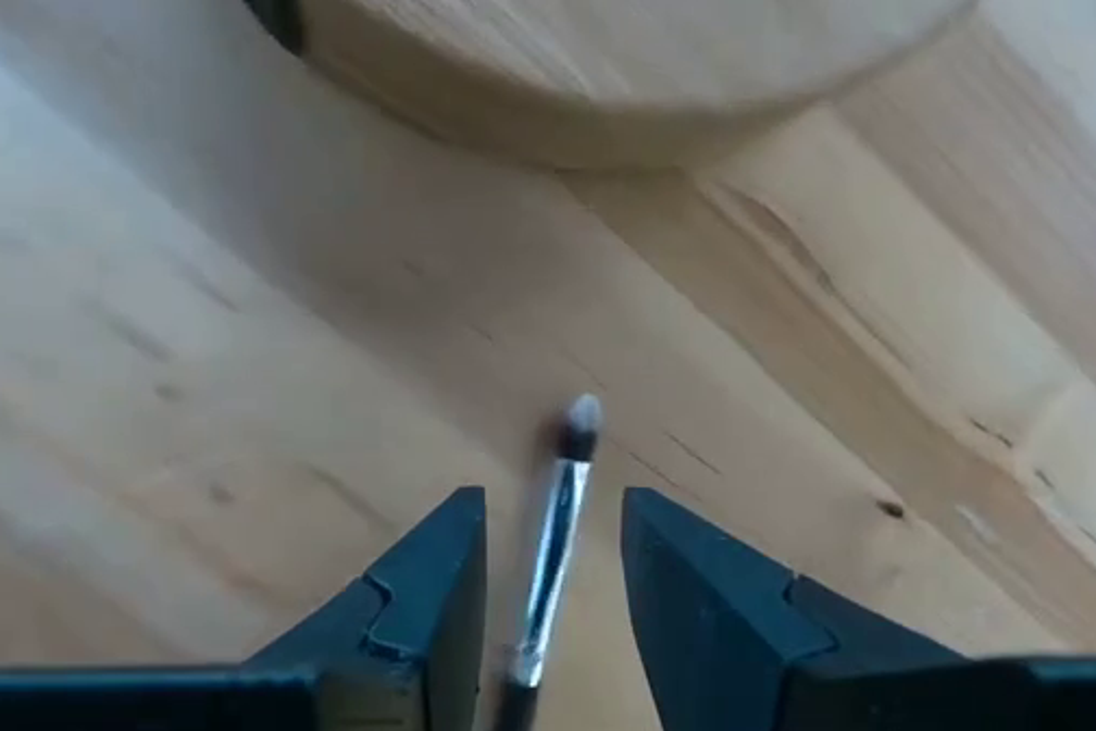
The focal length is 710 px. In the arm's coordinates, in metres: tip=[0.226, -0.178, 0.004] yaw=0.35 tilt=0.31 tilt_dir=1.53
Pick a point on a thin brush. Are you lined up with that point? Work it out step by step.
Thin brush: pixel (551, 523)
Where the gripper would land: (548, 497)
Offset right in the picture ≈ 0.001 m
Offset up in the picture ≈ -0.004 m
Picture right, in the arm's axes = (cos(yaw), sin(yaw)) = (cos(0.35), sin(0.35)) = (0.939, 0.343)
Picture up, in the arm's axes = (-sin(yaw), cos(yaw)) = (-0.343, 0.939)
Move = offset right × picture right + offset up × picture up = 0.001 × (0.939, 0.343) + (-0.004) × (-0.343, 0.939) = (0.002, -0.003) m
New position = tip + move = (0.226, -0.178) + (0.002, -0.003) = (0.228, -0.181) m
Distance to move = √(0.002² + (-0.003)²) = 0.004 m
Lined up (within 0.02 m)? 0.004 < 0.02, so yes
